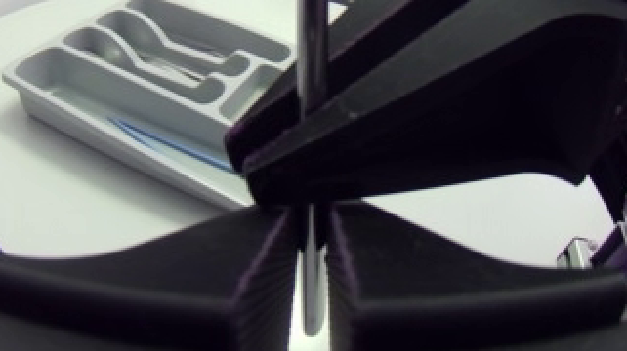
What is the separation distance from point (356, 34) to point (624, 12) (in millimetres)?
59

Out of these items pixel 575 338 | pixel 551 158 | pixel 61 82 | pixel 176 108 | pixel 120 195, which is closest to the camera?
pixel 575 338

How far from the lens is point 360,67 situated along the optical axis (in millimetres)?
94

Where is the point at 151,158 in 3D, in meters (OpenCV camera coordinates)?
(-0.144, -0.011, 0.377)

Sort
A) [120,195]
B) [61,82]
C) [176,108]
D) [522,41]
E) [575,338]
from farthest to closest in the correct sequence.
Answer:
[61,82] > [176,108] > [120,195] > [522,41] > [575,338]

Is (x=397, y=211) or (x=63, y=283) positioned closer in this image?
(x=63, y=283)

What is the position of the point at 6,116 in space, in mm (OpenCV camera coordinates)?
(-363, -51, 431)

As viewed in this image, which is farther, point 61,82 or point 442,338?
point 61,82

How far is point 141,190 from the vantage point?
0.407 m

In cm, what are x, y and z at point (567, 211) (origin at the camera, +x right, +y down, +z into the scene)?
(31.5, 5.9, 49.1)

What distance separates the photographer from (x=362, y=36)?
0.304 ft

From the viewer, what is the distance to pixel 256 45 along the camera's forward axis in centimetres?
58.4

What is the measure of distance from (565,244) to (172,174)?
42.4cm

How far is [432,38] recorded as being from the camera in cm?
8.2

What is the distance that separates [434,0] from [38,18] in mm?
720

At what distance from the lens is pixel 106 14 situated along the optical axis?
526mm

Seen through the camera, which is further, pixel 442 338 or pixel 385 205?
pixel 385 205

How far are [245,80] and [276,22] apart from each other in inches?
10.55

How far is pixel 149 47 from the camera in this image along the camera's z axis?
0.563 metres

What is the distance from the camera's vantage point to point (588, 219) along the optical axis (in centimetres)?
48.5

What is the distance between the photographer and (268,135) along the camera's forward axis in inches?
3.78

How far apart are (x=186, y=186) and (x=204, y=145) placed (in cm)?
7.0

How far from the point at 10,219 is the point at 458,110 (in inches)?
15.87
